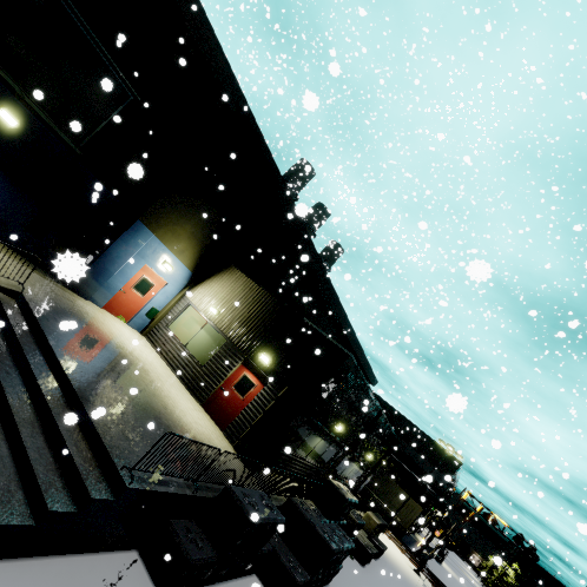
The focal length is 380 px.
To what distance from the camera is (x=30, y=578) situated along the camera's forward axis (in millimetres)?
4752

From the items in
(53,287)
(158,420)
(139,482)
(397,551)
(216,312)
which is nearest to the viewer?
(139,482)

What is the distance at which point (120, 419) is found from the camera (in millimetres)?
7655

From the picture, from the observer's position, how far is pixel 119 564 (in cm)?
617

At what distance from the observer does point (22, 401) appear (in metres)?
6.53

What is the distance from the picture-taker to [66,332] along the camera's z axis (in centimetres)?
950

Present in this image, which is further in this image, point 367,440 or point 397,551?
point 397,551

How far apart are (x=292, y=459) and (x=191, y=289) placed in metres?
8.58

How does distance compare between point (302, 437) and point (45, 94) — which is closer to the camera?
point (45, 94)

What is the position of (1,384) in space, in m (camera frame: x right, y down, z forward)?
(-5.20, 1.66, 6.48)

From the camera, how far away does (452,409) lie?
2553mm

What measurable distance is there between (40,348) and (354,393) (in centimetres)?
1121

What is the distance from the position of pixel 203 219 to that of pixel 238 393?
7.38 meters

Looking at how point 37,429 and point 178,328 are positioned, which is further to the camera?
point 178,328

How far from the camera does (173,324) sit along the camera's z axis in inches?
651

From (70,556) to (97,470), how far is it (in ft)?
4.28

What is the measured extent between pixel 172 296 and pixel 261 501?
34.9 ft

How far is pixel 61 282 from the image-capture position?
1349 centimetres

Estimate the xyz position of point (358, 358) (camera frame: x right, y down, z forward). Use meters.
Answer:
(5.73, 5.93, 32.89)

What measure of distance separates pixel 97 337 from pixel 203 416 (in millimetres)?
4438

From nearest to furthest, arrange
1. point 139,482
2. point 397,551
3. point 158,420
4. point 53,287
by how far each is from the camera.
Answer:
point 139,482, point 158,420, point 53,287, point 397,551

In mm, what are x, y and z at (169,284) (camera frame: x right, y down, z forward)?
(-5442, -293, 16443)

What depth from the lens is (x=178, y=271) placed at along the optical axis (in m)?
16.5
